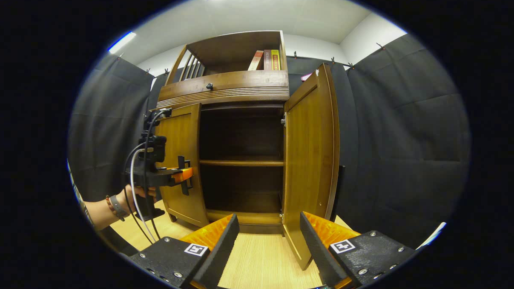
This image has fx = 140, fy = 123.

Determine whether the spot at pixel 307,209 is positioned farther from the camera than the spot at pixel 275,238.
nope
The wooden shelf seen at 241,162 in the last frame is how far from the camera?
18.6 inches
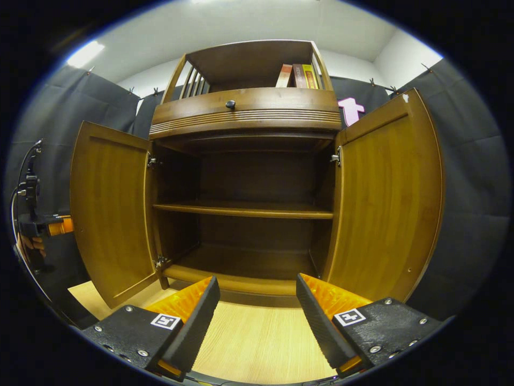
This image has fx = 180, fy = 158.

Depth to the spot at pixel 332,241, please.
15.3 inches
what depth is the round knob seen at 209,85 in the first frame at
17.4 inches
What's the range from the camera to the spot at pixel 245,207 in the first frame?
24.7 inches
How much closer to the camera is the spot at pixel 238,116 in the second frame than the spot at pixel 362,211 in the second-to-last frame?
11.6 inches
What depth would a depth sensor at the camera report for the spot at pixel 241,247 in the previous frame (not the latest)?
15.1 inches
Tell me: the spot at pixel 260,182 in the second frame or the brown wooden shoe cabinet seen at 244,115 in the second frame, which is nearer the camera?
the brown wooden shoe cabinet seen at 244,115 in the second frame
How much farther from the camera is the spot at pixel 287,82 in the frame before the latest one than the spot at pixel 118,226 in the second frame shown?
3.7 inches
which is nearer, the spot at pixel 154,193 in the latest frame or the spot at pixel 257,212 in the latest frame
the spot at pixel 257,212 in the latest frame
